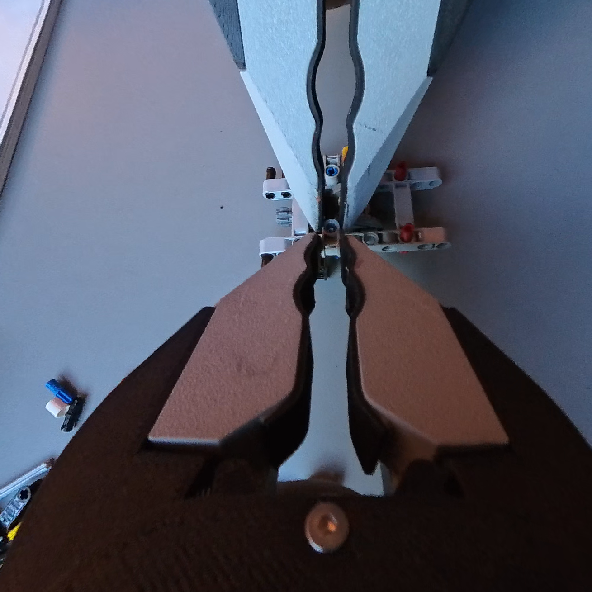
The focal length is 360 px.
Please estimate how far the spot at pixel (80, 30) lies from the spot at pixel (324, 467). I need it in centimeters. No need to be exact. 30 cm
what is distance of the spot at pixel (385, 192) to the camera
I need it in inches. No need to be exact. 7 in
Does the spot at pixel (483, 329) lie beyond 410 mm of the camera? no
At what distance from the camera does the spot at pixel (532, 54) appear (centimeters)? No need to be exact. 17 cm
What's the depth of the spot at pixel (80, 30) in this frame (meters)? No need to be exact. 0.24 m
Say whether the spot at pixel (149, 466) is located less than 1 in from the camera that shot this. no
